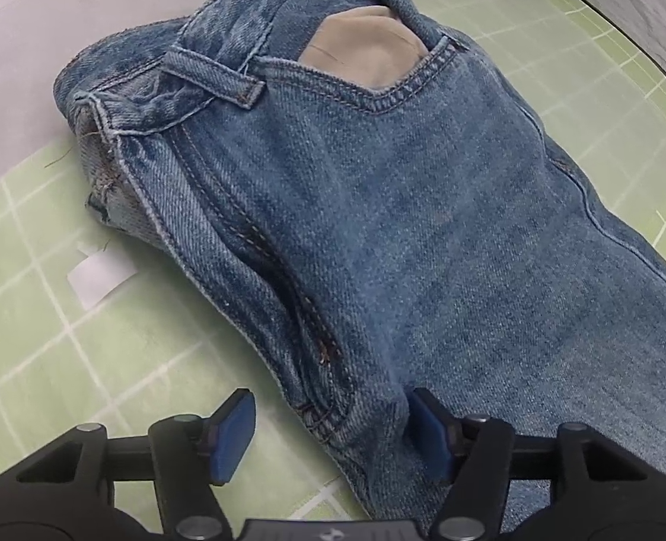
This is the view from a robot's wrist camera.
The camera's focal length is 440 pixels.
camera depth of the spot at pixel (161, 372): 160 millimetres
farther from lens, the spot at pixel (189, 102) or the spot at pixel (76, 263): The spot at pixel (76, 263)
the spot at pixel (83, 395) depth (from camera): 150 millimetres
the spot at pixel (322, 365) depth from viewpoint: 134 millimetres
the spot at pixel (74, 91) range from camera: 156 millimetres
